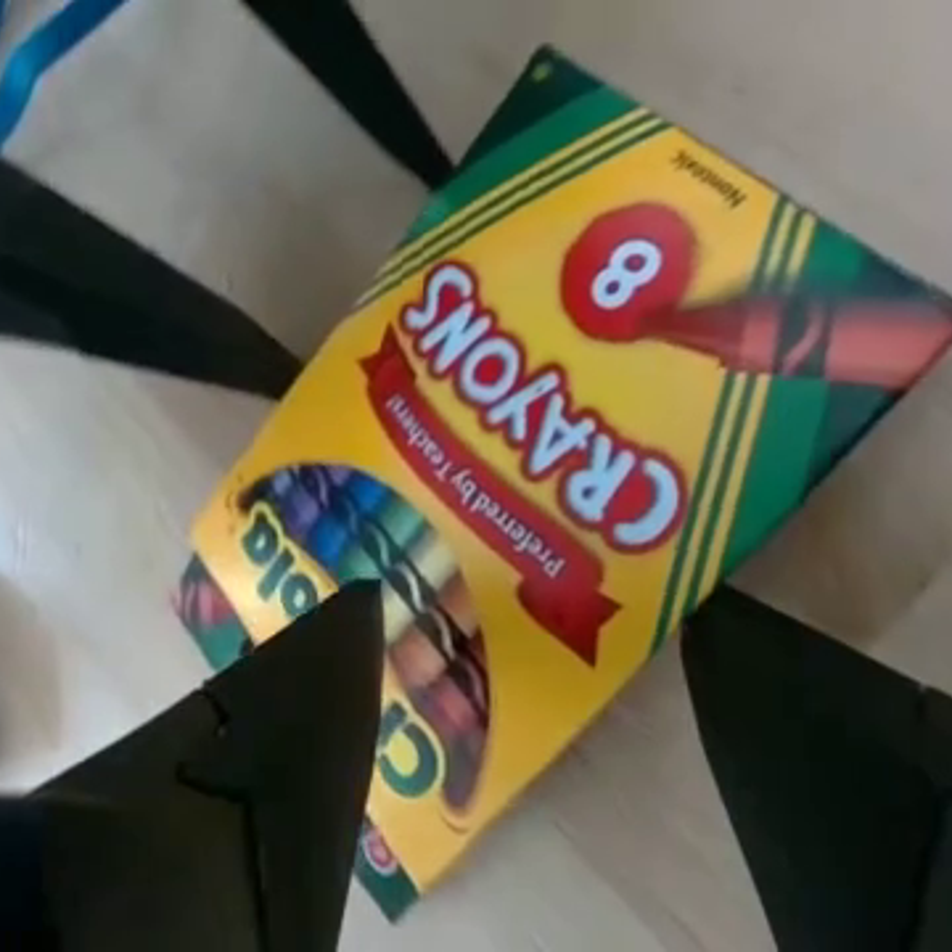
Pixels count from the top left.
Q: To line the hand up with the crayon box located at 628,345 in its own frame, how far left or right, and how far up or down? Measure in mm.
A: right: 12, up: 31
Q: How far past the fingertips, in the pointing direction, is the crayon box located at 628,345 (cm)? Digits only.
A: 1.9
